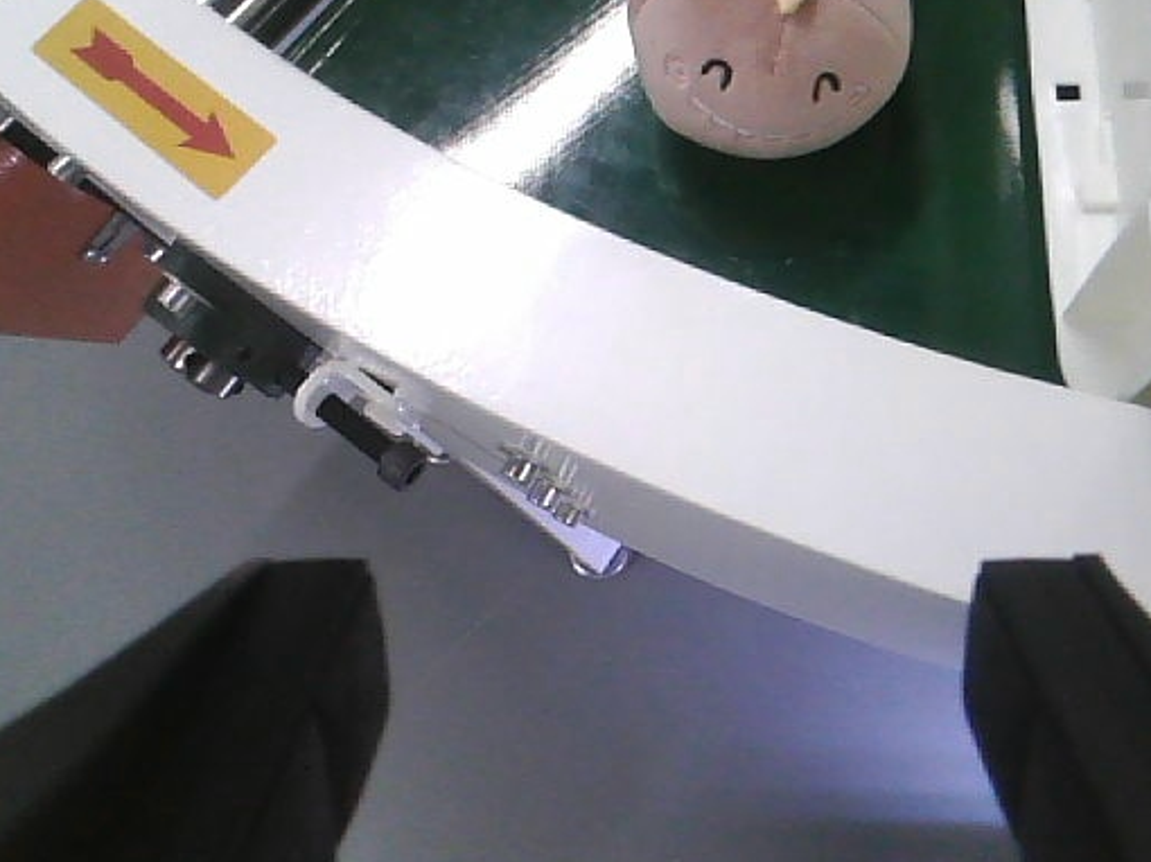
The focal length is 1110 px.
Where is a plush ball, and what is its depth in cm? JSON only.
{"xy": [770, 7], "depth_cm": 29.1}
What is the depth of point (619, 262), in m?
0.30
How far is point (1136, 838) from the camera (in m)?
0.07
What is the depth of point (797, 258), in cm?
34.5
